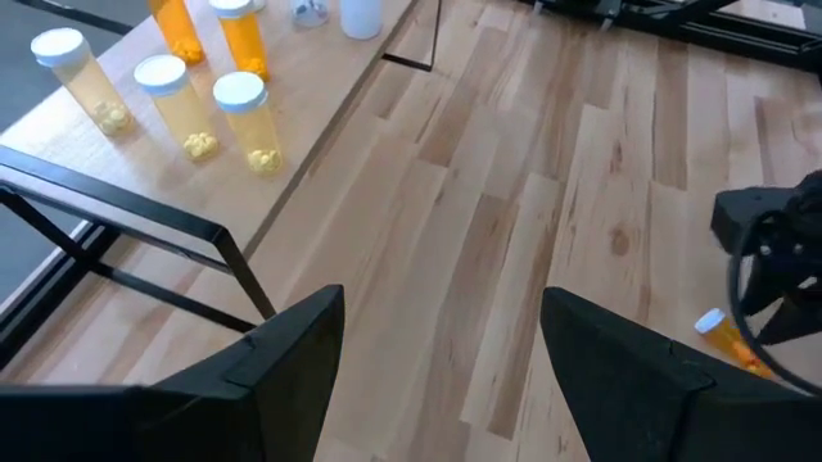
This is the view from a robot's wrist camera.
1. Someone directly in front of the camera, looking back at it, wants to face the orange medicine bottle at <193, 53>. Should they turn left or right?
right
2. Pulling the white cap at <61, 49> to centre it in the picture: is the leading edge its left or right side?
right
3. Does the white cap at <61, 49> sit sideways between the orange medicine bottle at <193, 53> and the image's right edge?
no
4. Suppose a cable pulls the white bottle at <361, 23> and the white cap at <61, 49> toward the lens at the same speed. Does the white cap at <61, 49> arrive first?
yes
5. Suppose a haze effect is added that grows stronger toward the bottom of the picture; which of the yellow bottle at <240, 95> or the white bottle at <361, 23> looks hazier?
the yellow bottle
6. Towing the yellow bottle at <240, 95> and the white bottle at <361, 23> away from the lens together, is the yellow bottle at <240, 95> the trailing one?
yes
